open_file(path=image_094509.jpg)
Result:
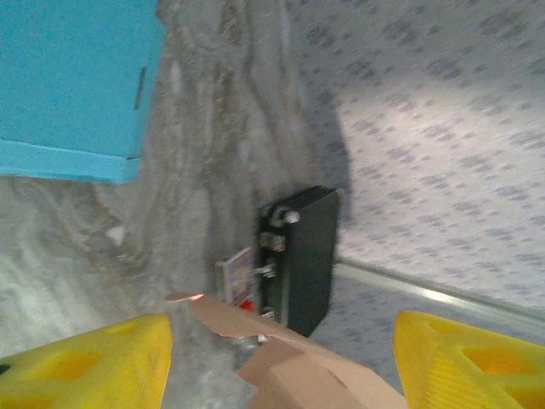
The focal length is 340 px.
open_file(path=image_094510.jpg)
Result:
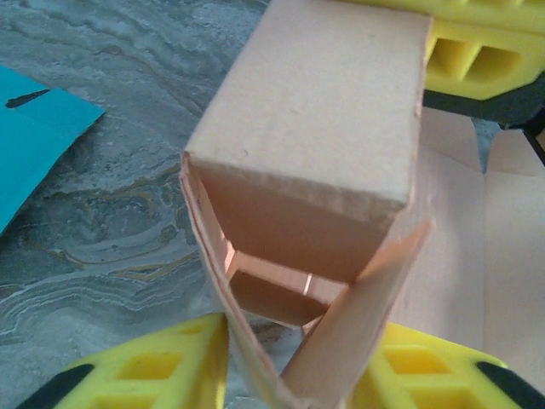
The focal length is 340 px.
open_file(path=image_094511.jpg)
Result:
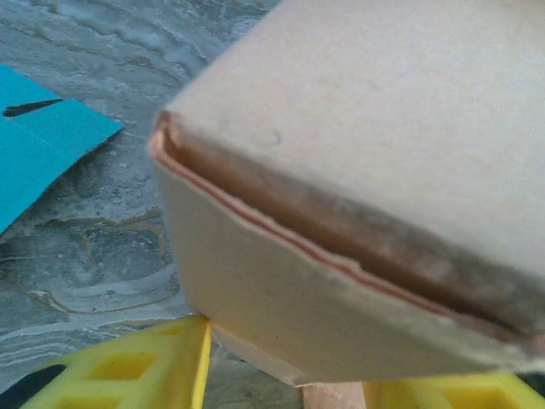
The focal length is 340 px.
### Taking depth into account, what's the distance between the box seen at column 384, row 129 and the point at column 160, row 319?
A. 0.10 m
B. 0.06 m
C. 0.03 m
A. 0.10 m

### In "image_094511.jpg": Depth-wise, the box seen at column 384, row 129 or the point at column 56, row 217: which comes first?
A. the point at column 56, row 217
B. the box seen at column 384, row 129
B. the box seen at column 384, row 129

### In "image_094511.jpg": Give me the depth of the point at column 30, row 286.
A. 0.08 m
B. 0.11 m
B. 0.11 m

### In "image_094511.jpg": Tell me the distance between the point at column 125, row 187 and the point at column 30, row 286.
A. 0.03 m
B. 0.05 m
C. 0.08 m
B. 0.05 m

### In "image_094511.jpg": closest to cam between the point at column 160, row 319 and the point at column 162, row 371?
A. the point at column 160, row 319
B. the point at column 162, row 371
B. the point at column 162, row 371

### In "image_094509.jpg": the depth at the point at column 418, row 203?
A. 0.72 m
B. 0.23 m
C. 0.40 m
A. 0.72 m

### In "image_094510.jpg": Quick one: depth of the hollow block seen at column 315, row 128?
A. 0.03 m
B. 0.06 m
B. 0.06 m

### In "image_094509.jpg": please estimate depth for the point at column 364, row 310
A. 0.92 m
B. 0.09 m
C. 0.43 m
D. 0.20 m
A. 0.92 m

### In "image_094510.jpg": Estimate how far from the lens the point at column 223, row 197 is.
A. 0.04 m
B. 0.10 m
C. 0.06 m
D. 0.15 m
C. 0.06 m

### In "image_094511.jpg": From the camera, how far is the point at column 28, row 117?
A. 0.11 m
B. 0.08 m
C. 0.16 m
A. 0.11 m

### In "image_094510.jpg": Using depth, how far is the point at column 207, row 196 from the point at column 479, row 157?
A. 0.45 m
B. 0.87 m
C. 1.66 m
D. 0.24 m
D. 0.24 m

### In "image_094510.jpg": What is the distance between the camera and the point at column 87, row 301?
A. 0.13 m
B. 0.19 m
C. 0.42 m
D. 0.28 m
A. 0.13 m

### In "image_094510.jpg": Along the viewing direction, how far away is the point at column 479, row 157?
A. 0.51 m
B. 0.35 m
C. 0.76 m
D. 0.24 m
D. 0.24 m

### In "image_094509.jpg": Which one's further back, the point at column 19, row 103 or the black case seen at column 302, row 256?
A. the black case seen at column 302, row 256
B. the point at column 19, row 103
A. the black case seen at column 302, row 256

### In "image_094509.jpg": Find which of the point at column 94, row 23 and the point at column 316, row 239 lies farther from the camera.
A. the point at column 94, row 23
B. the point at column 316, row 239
B. the point at column 316, row 239

